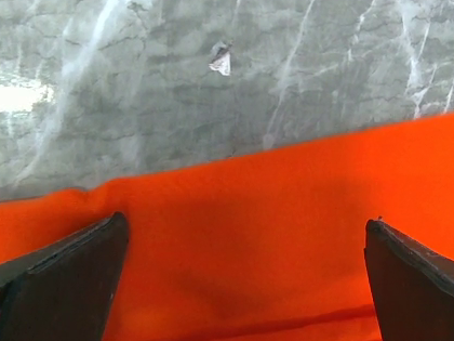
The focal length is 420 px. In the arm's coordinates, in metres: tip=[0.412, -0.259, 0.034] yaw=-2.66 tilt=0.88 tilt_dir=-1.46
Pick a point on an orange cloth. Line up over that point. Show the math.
Orange cloth: pixel (242, 330)
Where the gripper would land: (226, 219)
Offset right in the picture ≈ 0.007 m
Offset up in the picture ≈ -0.047 m
Picture right, in the arm's axes = (cos(yaw), sin(yaw)) = (cos(-2.66), sin(-2.66)) = (-0.886, -0.463)
Picture up, in the arm's axes = (-sin(yaw), cos(yaw)) = (0.463, -0.886)
Move = offset right × picture right + offset up × picture up = 0.007 × (-0.886, -0.463) + (-0.047) × (0.463, -0.886) = (-0.028, 0.038) m
Goal = tip + move = (0.412, -0.259) + (-0.028, 0.038) = (0.384, -0.221) m
Distance to move = √((-0.028)² + 0.038²) = 0.047 m
Lined up before moving (within 0.02 m)? 0.047 ≥ 0.02, so no
